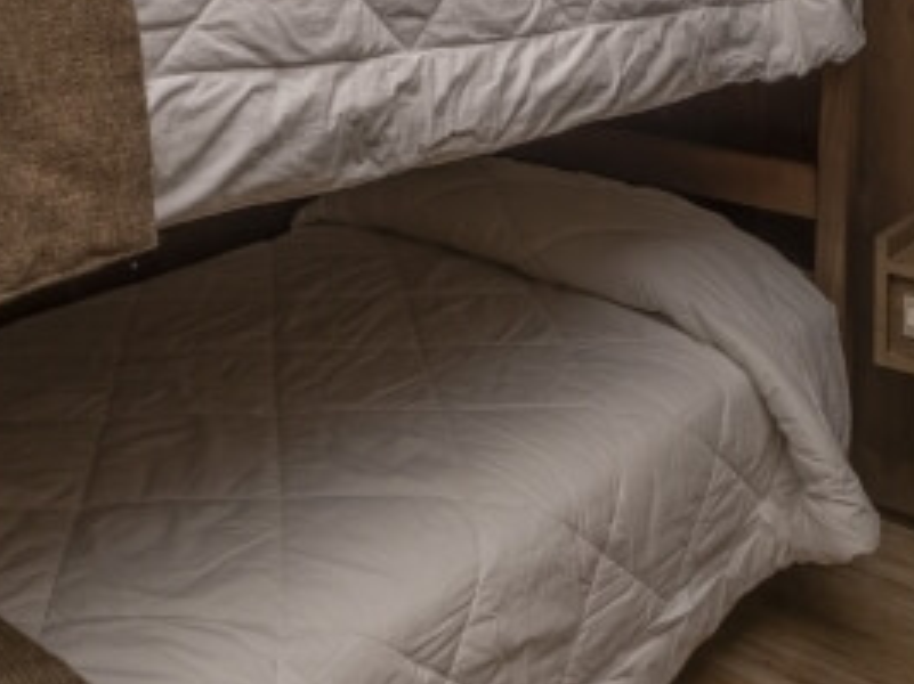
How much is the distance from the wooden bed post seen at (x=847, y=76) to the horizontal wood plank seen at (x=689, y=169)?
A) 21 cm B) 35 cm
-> B
